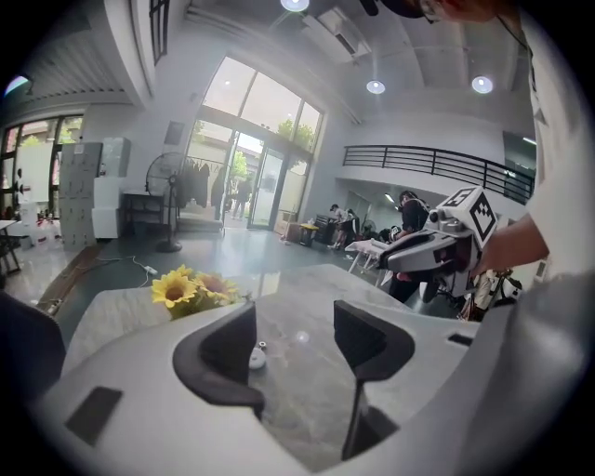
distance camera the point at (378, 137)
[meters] 3.92
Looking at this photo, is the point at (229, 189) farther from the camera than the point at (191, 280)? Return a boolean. True
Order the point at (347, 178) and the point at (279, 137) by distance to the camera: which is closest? point at (279, 137)
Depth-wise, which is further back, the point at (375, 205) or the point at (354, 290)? point at (375, 205)
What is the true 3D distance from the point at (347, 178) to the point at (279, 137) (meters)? 2.86
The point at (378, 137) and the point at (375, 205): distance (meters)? 3.42
